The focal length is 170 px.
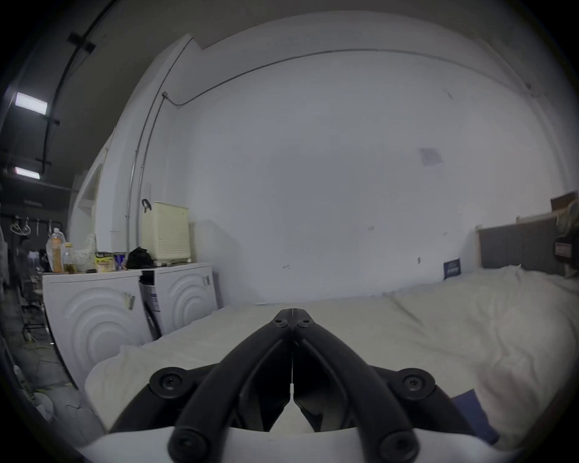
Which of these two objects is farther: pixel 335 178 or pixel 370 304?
pixel 335 178

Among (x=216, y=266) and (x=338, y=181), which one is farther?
(x=216, y=266)

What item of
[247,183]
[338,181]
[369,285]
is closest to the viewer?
[369,285]

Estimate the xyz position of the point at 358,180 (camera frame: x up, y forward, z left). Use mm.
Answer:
(376, 1192, -511)

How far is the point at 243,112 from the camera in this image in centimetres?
154.1

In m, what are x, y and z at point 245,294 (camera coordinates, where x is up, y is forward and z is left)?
(-0.519, 1.351, 0.367)

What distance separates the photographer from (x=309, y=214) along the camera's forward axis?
1269 millimetres

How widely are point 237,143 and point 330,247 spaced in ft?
4.201

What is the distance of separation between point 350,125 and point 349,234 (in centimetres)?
91.6

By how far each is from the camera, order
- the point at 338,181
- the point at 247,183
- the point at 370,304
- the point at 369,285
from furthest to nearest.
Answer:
1. the point at 247,183
2. the point at 338,181
3. the point at 369,285
4. the point at 370,304

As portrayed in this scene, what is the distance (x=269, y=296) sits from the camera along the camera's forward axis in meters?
1.294

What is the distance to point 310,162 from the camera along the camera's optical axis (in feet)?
4.269

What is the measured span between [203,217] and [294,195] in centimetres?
88.7

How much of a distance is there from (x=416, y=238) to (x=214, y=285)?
5.554 ft

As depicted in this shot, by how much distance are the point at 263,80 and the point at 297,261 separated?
6.739 feet

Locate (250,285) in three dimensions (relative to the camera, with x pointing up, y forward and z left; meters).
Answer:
(-0.434, 1.346, 0.315)

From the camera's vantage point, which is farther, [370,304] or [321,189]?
[321,189]

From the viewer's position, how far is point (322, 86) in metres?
1.337

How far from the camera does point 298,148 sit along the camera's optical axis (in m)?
1.337

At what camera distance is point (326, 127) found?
129.0 cm

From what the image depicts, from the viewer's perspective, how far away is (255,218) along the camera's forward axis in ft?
4.531

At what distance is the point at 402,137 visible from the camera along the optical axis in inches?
43.78

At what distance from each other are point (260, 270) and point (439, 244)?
1.395 m
